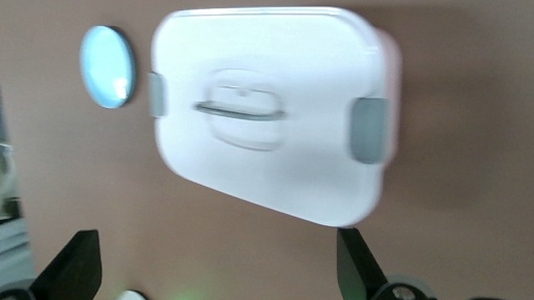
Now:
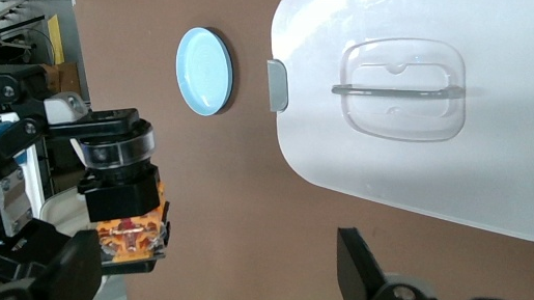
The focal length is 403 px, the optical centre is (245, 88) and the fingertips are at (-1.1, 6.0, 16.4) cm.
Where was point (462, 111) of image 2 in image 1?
[286, 130]
